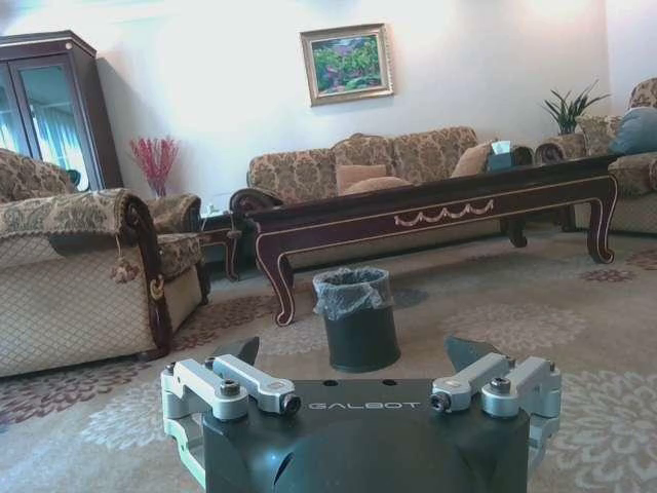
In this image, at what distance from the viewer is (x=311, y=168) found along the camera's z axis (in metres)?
3.545

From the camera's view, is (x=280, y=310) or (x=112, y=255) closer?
(x=112, y=255)

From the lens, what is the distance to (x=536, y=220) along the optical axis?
10.566ft

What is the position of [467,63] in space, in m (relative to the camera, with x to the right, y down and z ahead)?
(1.327, -1.827, 3.880)

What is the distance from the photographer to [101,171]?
330.3cm

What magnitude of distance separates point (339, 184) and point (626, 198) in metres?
2.024

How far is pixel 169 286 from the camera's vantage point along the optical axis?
182.2 cm

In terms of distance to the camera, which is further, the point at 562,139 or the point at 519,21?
the point at 519,21

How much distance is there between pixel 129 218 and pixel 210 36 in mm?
2848

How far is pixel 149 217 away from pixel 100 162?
2152 mm

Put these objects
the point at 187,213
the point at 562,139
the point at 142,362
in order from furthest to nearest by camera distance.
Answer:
the point at 562,139
the point at 187,213
the point at 142,362

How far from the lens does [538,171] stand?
1.773 meters

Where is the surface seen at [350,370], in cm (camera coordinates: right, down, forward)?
(6.1, 35.4, 121.2)

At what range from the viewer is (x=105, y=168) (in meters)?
3.385

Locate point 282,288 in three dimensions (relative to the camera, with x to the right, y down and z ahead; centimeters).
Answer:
(-20.8, 15.8, 177.7)

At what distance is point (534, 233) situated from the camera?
302.2cm

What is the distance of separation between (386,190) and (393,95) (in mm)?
2506

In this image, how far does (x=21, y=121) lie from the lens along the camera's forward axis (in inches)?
124.84

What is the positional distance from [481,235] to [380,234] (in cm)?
167.9

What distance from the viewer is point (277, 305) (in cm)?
215.0

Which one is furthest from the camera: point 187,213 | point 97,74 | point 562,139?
point 97,74

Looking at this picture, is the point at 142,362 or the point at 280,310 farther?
the point at 280,310

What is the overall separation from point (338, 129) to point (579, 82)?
2.477m
